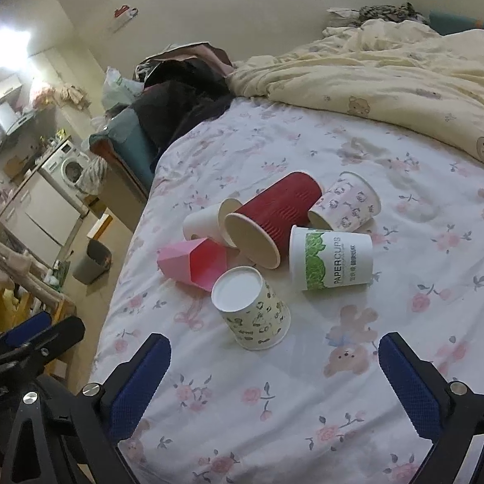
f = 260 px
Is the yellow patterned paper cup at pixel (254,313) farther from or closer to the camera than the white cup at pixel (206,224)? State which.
Closer

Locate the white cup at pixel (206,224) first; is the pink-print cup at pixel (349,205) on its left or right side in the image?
Right

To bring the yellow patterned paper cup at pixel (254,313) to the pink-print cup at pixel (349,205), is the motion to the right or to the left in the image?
Right

